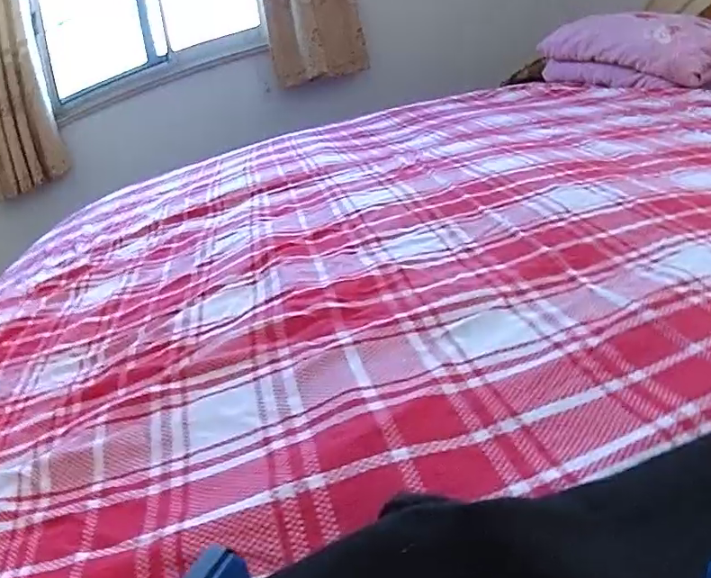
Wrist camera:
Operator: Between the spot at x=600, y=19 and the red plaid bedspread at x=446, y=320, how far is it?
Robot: 1.405 meters
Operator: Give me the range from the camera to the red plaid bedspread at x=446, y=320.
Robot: 0.339 meters
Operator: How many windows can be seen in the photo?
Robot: There is one window.
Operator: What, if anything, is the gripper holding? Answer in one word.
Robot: Nothing
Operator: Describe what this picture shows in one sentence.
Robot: A bed with a red, pink and white plaid cover stands in a room with stacked pink pillows at one end and a bright window with tan curtains behind it.
